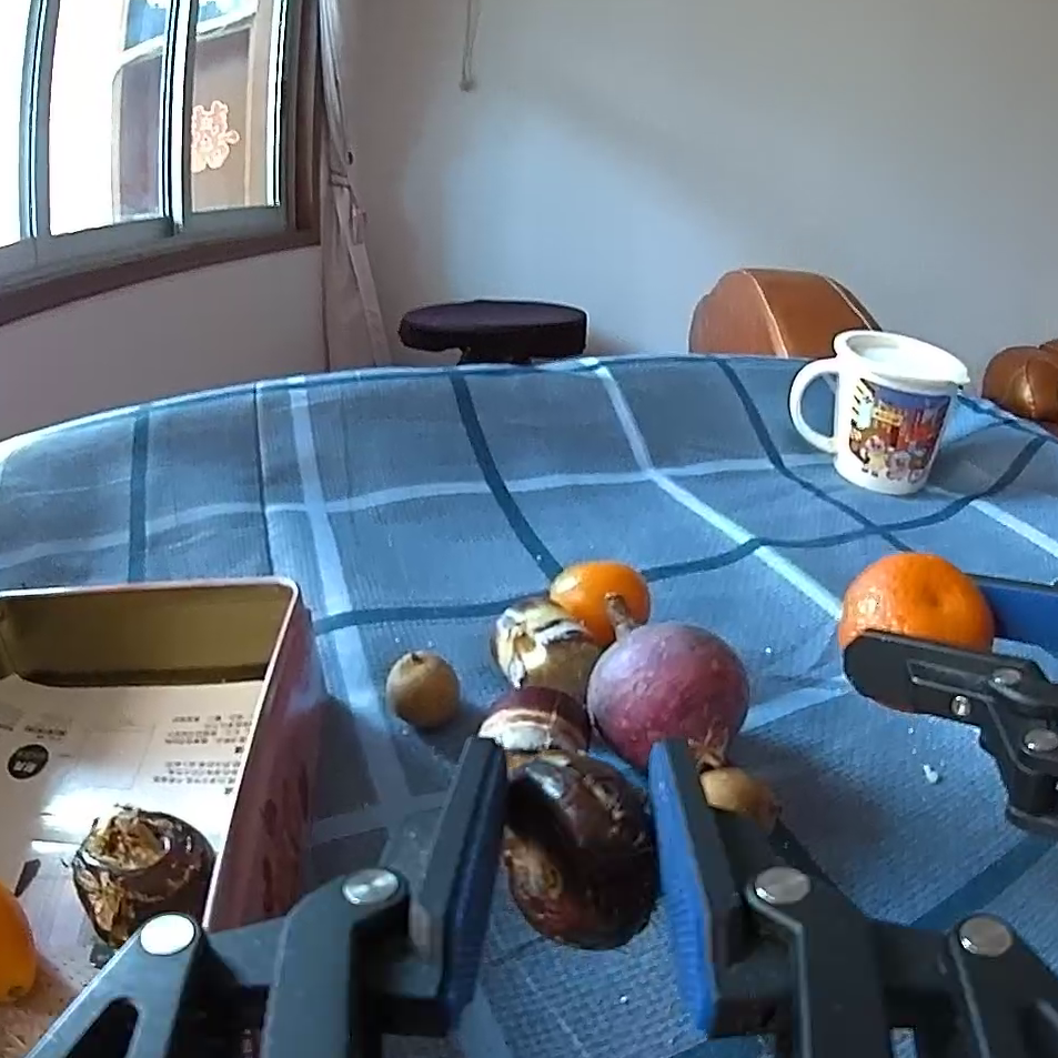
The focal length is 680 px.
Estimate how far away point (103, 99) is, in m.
0.966
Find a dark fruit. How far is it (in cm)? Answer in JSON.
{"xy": [582, 865], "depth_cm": 10.5}
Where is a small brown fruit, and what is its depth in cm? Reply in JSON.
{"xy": [421, 685], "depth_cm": 22.0}
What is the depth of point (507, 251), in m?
2.264
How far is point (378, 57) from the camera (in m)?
1.867
